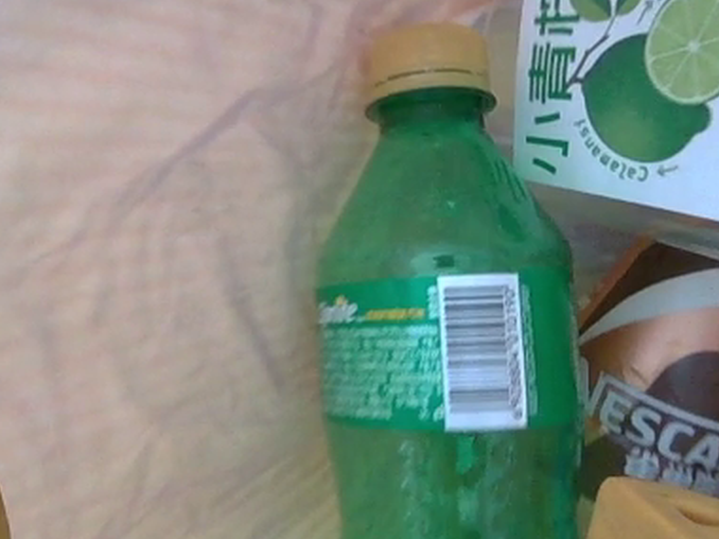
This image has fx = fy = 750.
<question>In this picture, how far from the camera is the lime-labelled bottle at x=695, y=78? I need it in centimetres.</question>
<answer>Approximately 14.7 centimetres.</answer>
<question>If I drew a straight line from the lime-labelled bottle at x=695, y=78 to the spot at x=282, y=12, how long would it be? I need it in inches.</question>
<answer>Approximately 3.2 inches.</answer>
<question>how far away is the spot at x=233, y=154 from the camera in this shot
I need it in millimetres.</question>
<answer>Approximately 152 millimetres.</answer>
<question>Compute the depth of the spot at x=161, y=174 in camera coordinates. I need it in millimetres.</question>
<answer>Approximately 133 millimetres.</answer>
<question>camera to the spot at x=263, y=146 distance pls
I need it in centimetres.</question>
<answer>Approximately 16.0 centimetres.</answer>
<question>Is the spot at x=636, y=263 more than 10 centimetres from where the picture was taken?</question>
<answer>Yes.</answer>
